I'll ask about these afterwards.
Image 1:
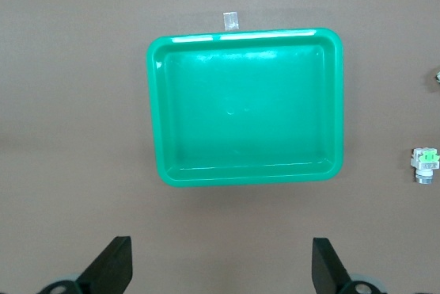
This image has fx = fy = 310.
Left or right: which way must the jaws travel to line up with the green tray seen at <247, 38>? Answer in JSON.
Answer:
{"answer": "right"}
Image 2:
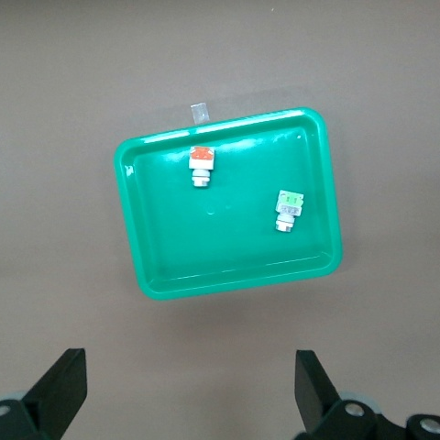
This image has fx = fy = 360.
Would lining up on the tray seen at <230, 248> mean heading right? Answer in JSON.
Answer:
{"answer": true}
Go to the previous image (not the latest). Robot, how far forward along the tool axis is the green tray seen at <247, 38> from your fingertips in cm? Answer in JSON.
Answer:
{"answer_cm": 36.7}
